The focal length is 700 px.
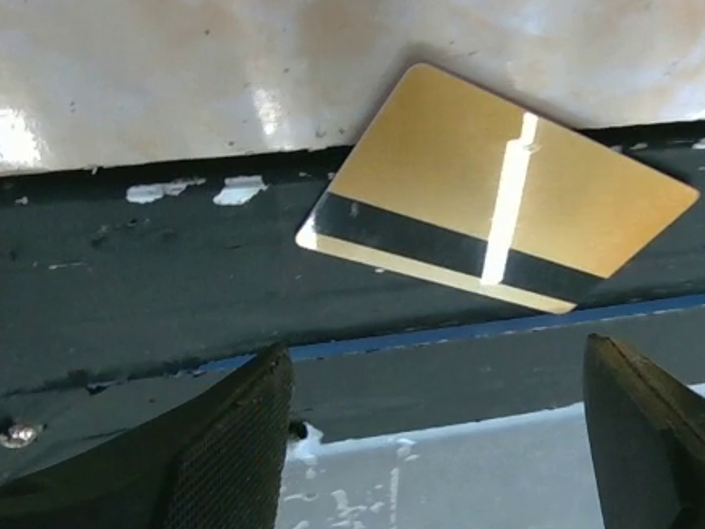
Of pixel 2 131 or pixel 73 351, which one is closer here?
pixel 2 131

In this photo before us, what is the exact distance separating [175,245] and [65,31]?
0.172 feet

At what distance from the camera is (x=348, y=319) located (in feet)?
0.619

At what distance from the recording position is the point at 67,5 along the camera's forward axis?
0.116 m

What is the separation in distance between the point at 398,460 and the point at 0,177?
0.534 feet

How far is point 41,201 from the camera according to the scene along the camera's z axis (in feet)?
0.478

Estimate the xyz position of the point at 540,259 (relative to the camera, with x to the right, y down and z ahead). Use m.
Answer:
(0.050, -0.001, 0.179)

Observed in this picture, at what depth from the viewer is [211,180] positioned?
0.148 metres

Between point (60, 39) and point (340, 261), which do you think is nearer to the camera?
point (60, 39)

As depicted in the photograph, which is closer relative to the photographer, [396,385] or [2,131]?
[2,131]

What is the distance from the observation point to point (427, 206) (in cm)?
15.9

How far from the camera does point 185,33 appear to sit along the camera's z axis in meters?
0.122

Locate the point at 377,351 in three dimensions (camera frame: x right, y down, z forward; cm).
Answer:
(0.8, 2.4, 19.5)

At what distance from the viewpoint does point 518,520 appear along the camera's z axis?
0.325m

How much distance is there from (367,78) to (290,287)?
0.061 metres

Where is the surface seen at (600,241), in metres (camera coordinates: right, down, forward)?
(0.065, -0.006, 0.176)

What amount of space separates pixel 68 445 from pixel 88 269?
0.236ft

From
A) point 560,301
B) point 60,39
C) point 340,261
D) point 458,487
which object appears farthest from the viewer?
point 458,487

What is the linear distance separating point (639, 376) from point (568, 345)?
9.3 centimetres

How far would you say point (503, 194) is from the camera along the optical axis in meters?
0.158

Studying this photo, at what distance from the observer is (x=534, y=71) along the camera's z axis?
135 mm

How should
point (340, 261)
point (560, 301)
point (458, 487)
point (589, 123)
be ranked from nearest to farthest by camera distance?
point (589, 123) → point (340, 261) → point (560, 301) → point (458, 487)

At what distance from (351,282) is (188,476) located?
0.093 meters
